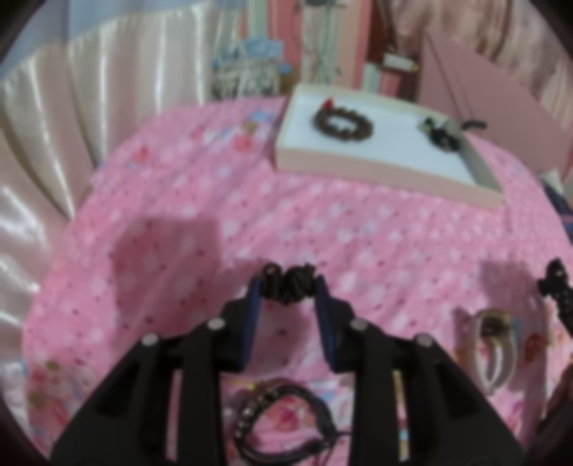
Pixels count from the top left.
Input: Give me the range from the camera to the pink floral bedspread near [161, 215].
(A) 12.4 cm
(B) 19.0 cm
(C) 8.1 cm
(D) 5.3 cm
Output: (B) 19.0 cm
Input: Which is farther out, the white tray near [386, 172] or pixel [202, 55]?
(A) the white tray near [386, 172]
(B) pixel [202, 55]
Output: (B) pixel [202, 55]
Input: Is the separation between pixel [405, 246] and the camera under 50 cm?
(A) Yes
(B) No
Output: (A) Yes
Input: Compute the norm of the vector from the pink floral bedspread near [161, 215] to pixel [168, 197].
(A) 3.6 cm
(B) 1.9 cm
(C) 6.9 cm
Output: (B) 1.9 cm
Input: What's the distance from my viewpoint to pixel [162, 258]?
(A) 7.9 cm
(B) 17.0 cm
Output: (B) 17.0 cm
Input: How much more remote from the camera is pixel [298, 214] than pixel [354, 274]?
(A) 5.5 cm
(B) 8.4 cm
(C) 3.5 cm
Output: (C) 3.5 cm
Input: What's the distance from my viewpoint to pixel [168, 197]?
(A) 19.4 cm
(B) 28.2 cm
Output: (A) 19.4 cm
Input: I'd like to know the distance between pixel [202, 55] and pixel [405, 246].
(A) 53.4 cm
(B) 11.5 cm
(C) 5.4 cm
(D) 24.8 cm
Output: (A) 53.4 cm
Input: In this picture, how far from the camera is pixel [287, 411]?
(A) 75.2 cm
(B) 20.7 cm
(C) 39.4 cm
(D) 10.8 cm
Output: (D) 10.8 cm
